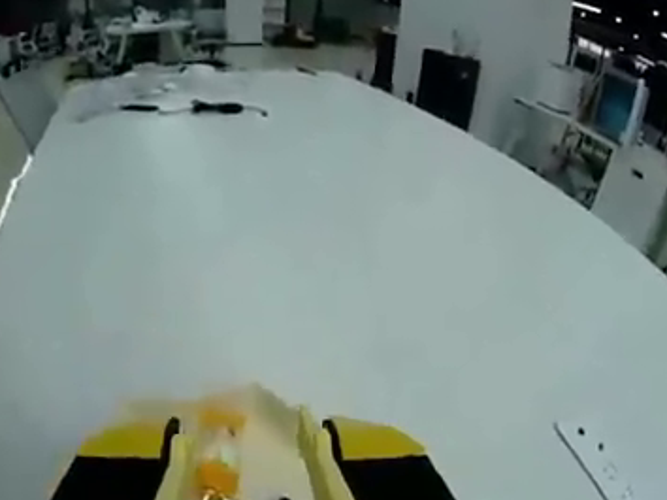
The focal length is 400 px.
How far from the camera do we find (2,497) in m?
0.186

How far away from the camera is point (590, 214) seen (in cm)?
82.5

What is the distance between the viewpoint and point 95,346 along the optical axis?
0.339 metres

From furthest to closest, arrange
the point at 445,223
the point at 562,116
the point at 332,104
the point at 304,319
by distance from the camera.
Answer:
the point at 562,116
the point at 332,104
the point at 445,223
the point at 304,319

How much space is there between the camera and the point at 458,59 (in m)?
2.336

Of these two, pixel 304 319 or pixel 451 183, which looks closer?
pixel 304 319

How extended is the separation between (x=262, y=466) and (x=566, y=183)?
114.26 inches

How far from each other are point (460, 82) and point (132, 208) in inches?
95.30

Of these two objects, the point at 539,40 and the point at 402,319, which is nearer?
the point at 402,319

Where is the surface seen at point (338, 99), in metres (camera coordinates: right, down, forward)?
(0.029, -0.499, 1.266)

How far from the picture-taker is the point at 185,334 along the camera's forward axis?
379 mm

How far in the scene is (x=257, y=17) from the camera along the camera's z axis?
17.117 feet

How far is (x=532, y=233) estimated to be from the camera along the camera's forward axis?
2.252 ft

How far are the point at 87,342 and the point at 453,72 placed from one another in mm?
2631

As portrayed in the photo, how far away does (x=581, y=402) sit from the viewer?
1.228 feet

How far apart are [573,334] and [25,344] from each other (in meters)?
0.668

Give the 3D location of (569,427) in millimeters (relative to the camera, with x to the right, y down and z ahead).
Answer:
(266, 185, 346)

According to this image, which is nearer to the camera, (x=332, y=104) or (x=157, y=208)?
(x=157, y=208)

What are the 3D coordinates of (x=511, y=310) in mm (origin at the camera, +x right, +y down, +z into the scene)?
(242, 79, 495)

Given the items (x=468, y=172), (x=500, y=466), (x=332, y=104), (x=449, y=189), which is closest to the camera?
(x=500, y=466)

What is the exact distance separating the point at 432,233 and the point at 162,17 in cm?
604.4

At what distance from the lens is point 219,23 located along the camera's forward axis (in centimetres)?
518.7

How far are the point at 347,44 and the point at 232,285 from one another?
5844 mm
